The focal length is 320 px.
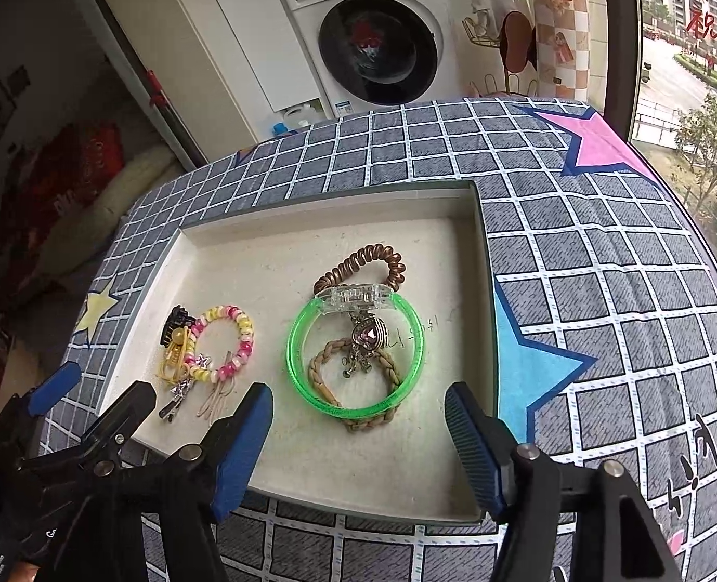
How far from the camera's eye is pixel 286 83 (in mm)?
1185

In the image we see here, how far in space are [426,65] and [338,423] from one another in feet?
3.83

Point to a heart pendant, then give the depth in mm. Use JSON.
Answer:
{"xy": [368, 334], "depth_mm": 179}

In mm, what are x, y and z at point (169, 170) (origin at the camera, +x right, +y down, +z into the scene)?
(-804, -529, 1130)

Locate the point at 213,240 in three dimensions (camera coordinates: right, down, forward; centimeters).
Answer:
(-14.8, -5.3, 30.2)

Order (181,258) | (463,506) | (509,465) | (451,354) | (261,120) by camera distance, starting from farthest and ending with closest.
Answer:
(261,120)
(181,258)
(451,354)
(463,506)
(509,465)

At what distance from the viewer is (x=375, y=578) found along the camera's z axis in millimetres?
115

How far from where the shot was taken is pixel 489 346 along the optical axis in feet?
0.49

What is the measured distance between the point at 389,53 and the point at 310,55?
353 millimetres

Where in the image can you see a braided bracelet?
(364, 423)

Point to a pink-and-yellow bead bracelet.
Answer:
(240, 321)

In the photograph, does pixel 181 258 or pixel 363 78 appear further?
pixel 363 78

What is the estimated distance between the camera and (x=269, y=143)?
42.0 centimetres

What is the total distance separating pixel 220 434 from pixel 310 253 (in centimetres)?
19.0

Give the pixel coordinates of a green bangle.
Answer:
(299, 369)

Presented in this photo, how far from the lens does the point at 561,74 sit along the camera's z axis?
0.63 m

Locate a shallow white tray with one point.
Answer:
(465, 494)

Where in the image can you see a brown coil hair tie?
[361,261]

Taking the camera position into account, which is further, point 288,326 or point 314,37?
point 314,37

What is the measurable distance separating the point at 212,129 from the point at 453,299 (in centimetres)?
118.3

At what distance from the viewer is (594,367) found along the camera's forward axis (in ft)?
0.48

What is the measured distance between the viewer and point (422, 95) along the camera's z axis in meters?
1.12

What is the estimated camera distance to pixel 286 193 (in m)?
0.33
